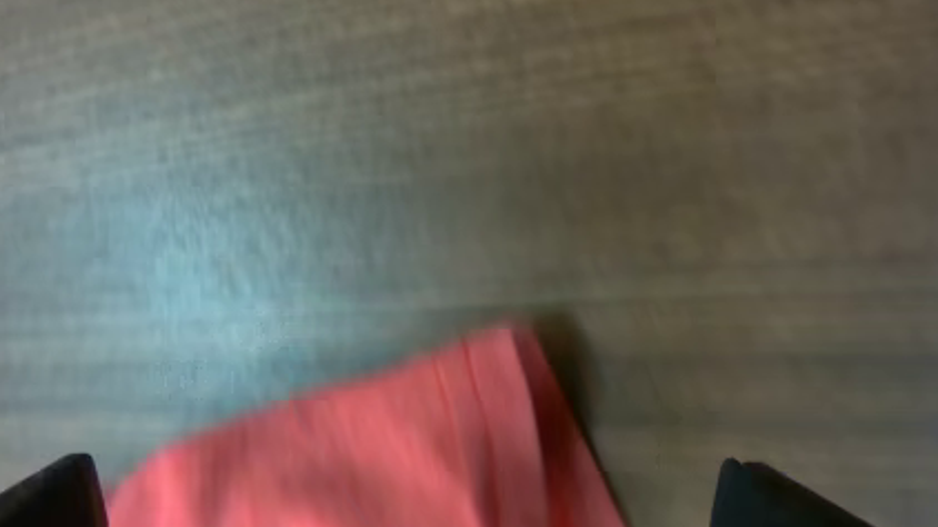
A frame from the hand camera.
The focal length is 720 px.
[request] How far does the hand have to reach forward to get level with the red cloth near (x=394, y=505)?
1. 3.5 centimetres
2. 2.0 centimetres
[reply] 1.
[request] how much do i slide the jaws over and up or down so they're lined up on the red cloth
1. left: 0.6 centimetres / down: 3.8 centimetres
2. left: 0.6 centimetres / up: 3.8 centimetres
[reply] 1.
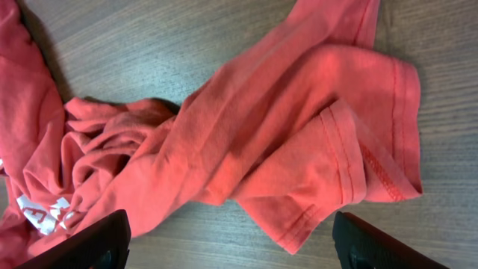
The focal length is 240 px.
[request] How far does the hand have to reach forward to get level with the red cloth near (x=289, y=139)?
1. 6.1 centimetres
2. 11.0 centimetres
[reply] 1.
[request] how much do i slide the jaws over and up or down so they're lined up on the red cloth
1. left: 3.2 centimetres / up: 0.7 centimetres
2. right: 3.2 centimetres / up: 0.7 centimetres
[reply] 2.
